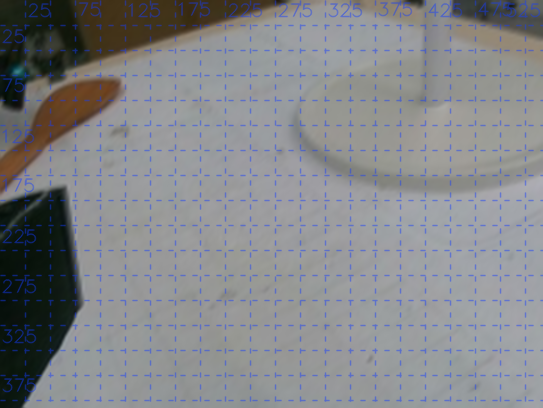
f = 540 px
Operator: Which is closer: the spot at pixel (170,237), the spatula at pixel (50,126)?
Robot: The spot at pixel (170,237)
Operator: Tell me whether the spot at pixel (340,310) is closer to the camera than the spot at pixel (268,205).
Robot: Yes
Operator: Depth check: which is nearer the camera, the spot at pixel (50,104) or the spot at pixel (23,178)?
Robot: The spot at pixel (23,178)
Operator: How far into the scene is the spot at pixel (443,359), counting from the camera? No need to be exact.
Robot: About 9 inches
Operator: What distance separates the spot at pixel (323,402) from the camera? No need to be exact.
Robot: About 9 inches
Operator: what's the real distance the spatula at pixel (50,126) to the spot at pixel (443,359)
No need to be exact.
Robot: About 16 inches
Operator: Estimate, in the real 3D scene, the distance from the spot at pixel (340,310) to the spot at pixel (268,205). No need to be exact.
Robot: About 4 inches
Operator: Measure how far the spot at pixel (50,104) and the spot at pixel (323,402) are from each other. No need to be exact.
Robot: About 17 inches
